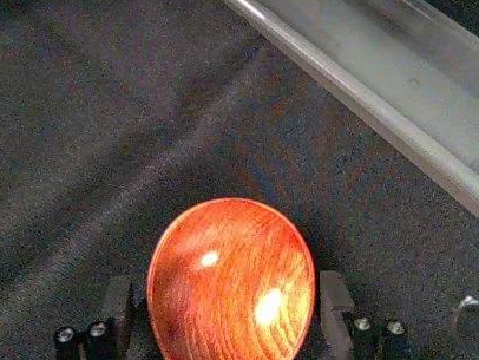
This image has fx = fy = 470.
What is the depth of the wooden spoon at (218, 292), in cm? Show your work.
Real size ≈ 6.2 cm
Edges: (147, 298), (314, 285)
Apparent size = √((314 − 147)² + (298 − 285)²) = 168 px
Distance = focal length × real size ÷ apparent size = 470 × 6.2 ÷ 168 = 17.3 cm
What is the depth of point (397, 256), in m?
0.19
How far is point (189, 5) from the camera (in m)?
0.24
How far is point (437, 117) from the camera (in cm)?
20.8
